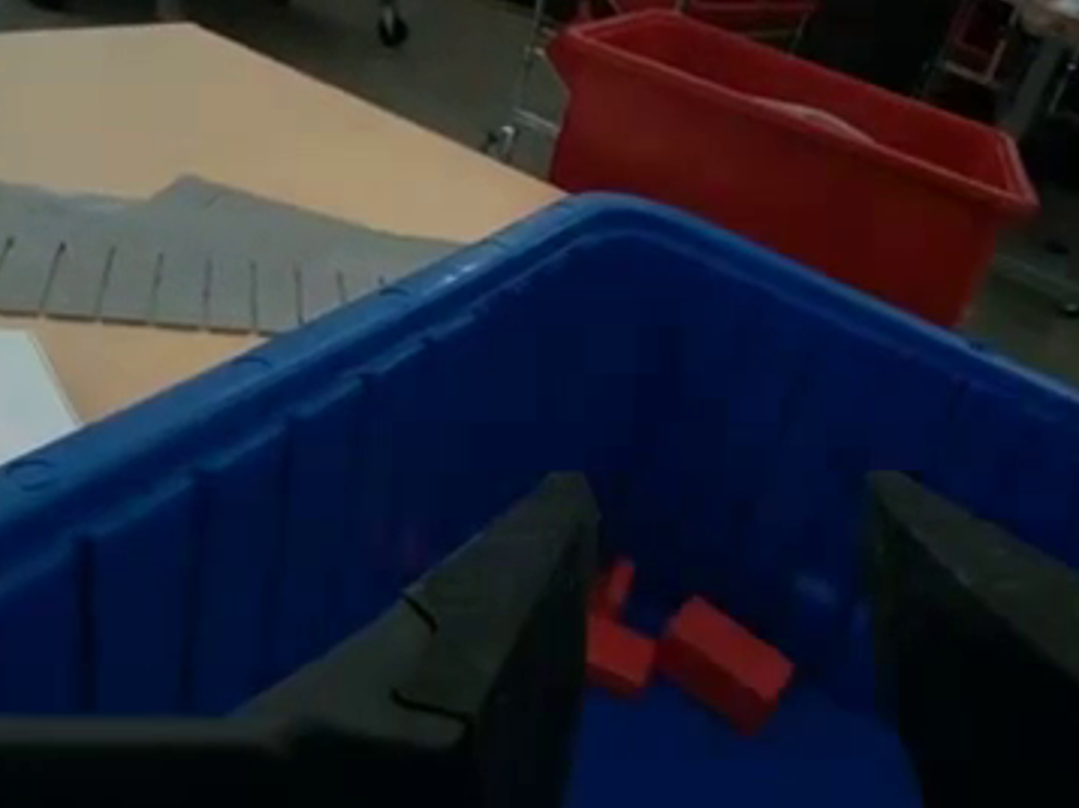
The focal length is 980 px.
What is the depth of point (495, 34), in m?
4.577
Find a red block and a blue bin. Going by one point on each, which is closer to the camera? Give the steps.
Red block: pixel (730, 670), depth ≈ 45.3 cm
Blue bin: pixel (134, 574), depth ≈ 21.8 cm
Depths: 21.8 < 45.3
Closer to the camera: blue bin
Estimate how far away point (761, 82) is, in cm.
144.3
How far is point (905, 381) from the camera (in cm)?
40.2
